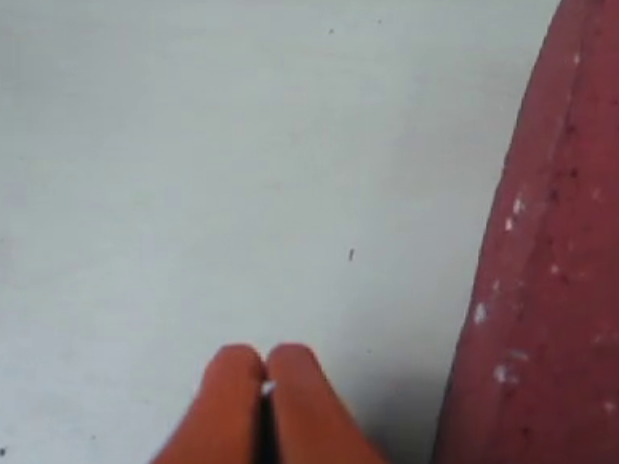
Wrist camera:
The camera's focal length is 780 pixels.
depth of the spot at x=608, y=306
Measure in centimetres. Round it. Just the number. 11
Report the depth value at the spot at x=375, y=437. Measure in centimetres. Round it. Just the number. 16
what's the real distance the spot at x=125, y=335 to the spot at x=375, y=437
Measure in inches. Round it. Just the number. 2
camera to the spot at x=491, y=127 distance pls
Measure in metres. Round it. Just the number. 0.18
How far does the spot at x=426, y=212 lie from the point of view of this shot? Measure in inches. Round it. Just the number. 7
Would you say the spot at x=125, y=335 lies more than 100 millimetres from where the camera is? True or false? True.
